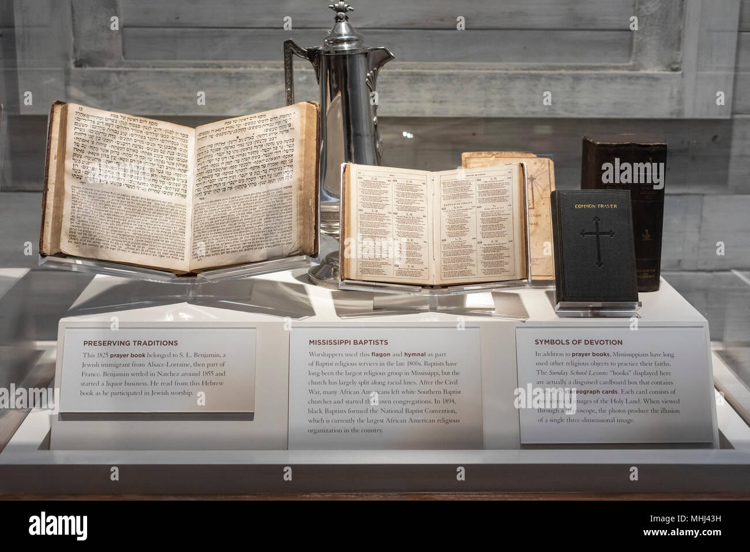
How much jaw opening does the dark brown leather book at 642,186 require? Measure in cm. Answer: 10.2
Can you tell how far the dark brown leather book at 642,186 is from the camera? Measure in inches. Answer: 53.3
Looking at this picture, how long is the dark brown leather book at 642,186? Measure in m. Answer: 0.195
